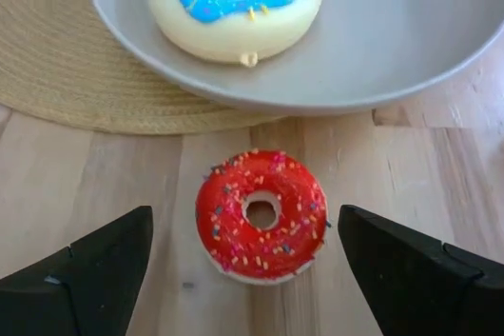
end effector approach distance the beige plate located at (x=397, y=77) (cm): 4
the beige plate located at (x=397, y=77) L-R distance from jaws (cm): right 6
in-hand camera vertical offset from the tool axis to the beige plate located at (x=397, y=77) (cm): up 5
